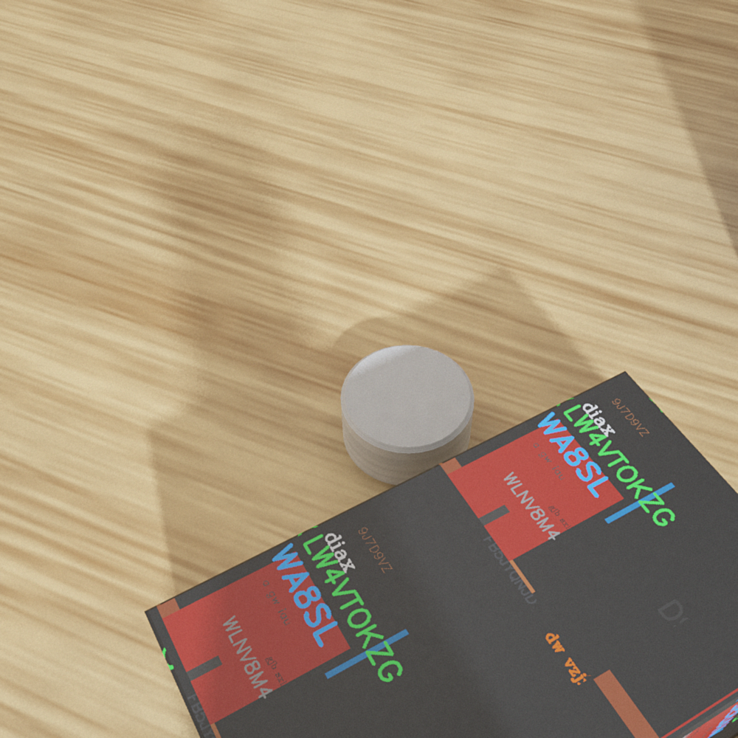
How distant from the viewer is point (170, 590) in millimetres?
271

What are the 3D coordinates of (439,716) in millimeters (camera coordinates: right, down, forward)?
(13, 66, 182)

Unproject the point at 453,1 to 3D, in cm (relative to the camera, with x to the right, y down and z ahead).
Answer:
(3.9, -17.0, 44.7)

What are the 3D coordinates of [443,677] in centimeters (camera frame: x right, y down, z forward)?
(1.4, 6.0, 18.7)

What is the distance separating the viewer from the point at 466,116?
0.396 m

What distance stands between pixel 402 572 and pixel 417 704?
2.7cm

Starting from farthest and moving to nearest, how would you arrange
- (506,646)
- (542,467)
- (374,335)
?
(374,335)
(542,467)
(506,646)

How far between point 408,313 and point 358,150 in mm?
87

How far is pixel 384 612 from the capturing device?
7.68 inches

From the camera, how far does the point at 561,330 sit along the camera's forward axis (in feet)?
1.071

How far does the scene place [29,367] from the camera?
0.320 meters

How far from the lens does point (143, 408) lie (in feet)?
1.014

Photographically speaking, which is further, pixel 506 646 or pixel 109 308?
pixel 109 308

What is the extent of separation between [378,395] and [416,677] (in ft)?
0.365

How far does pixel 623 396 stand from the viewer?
227 millimetres

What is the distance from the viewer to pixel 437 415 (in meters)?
0.280

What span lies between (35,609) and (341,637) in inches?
4.59

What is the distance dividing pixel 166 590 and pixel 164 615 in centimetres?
7.8

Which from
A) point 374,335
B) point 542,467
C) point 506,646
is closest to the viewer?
point 506,646

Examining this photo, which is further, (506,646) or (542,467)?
(542,467)

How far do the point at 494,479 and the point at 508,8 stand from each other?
30.0 cm

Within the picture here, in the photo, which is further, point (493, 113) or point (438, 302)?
point (493, 113)

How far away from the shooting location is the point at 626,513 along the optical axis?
0.683 feet
